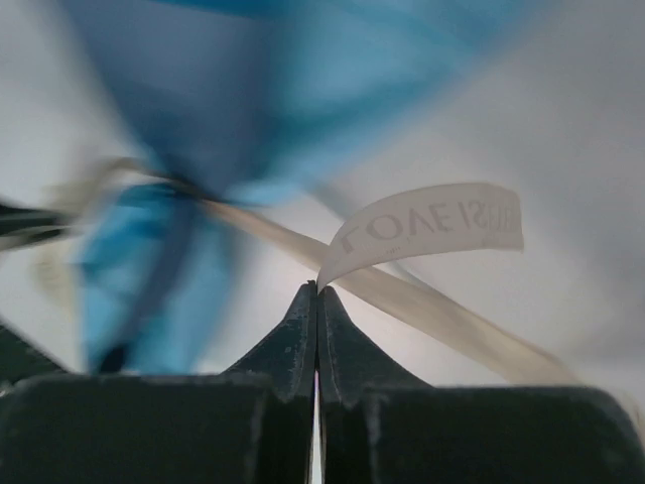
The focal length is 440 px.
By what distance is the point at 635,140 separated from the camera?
0.205 metres

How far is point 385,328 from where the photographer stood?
279 millimetres

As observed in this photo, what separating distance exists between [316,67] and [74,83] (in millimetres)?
184

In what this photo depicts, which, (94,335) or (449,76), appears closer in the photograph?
(449,76)

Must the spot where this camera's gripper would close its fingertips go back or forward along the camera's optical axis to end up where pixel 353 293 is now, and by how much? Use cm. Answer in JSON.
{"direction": "forward", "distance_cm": 12.9}

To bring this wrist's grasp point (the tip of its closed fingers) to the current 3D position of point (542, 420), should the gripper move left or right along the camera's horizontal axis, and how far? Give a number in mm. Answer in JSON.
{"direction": "right", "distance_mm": 18}

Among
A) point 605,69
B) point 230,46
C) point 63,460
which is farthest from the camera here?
point 230,46

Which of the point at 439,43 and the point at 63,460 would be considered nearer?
the point at 63,460

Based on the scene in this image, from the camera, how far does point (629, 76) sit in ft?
0.649

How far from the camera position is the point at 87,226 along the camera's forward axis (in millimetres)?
341

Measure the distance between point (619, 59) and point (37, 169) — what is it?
391 millimetres

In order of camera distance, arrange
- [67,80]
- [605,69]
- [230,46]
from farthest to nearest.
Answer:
[67,80] → [230,46] → [605,69]

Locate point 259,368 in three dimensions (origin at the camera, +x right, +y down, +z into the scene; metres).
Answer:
(-0.011, 0.023, 0.078)

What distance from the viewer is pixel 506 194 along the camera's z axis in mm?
230

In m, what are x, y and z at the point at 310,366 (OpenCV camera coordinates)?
(-0.002, 0.023, 0.081)

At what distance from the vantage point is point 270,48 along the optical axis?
249 millimetres

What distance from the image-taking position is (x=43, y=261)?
370mm

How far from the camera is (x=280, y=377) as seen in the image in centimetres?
7.3

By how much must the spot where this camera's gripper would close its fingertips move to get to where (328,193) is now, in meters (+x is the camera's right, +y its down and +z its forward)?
(0.005, -0.047, 0.115)

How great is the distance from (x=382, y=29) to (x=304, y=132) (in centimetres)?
7.0

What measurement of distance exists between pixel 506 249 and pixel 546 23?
0.112 metres

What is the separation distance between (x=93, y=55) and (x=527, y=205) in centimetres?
29.0

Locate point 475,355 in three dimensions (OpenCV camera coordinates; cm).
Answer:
(9.3, 6.9, 26.4)

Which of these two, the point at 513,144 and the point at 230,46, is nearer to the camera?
the point at 513,144

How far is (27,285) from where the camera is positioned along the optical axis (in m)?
0.387

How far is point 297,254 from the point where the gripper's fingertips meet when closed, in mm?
135

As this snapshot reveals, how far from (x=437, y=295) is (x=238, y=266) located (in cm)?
13.5
